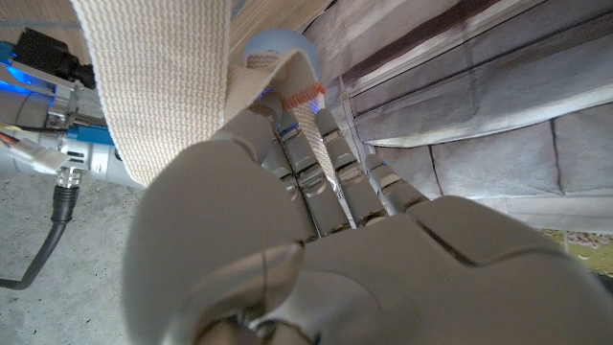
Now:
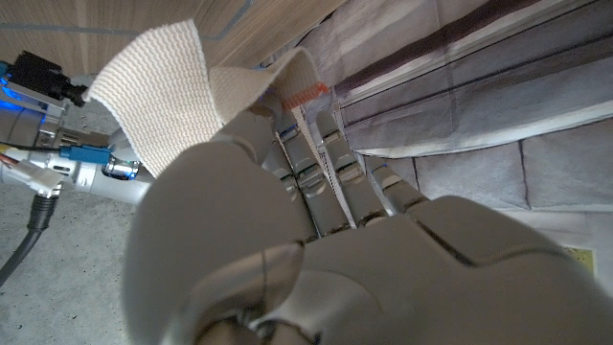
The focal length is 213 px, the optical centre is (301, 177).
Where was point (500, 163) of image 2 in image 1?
[528, 145]
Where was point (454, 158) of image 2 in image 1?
[476, 143]
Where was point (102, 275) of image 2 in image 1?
[113, 278]
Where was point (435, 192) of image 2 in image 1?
[455, 180]
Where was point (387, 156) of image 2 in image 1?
[400, 146]
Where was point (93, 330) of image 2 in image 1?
[107, 333]
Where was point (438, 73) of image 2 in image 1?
[455, 52]
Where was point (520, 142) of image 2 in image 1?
[552, 121]
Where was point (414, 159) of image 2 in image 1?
[430, 147]
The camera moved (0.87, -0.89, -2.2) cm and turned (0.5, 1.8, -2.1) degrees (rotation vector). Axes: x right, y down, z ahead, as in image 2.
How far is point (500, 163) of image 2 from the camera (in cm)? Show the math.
Same point in image 1: (528, 145)
Lens distortion: small
Without the rotation = (528, 145) rotated by (-0.5, -1.8, 2.1) degrees = (515, 156)
Parallax in x = 515 − 500 = 15 px
Pixels from centre = 515 − 301 = 214 px
Depth = (focal length × move right − pixels from centre × move ahead) / parallax = (213 × 0.87 − 214 × (-2.2)) / 15 = (185.31 − (-470.8)) / 15 = 656.11 / 15 = 43.7 cm
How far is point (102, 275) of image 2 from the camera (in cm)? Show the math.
Same point in image 1: (113, 278)
Lens distortion: small, but non-square pixels can throw off triangulation
Depth by eye ≈ 56.6 cm
